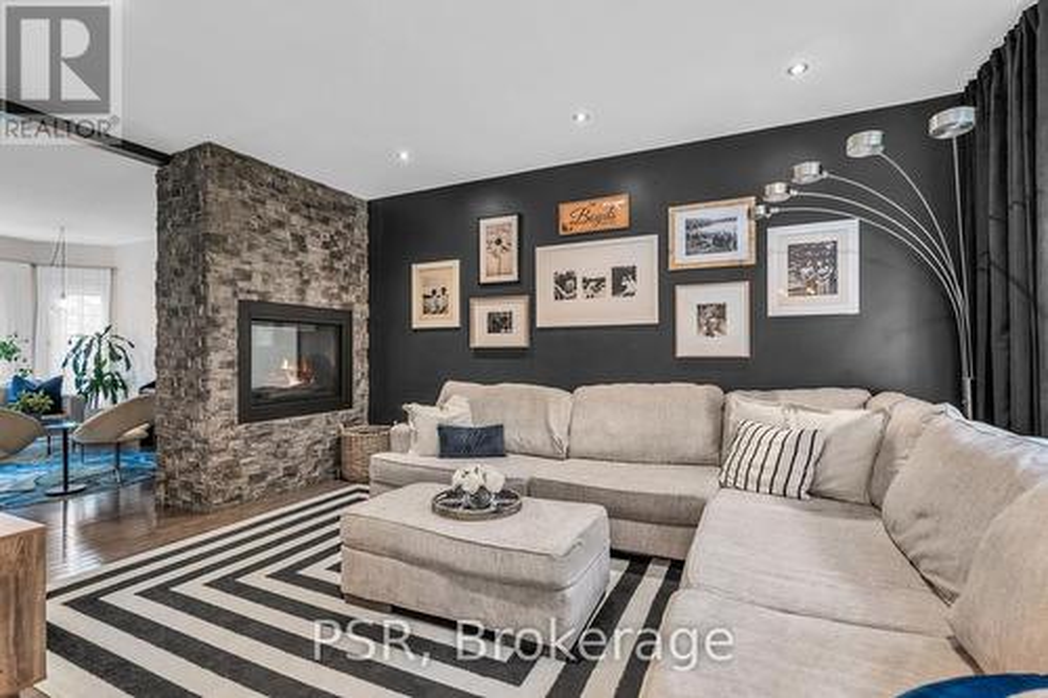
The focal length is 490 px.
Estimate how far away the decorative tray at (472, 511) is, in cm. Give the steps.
Opposite edges: (431, 505), (522, 504)
Physical size ≈ 40.4 cm
Size in pixels = √((522 − 431)² + (505 − 504)²) = 91 px
Distance = focal length × physical size / size in pixels = 490 × 40.4 / 91 = 217.5 cm
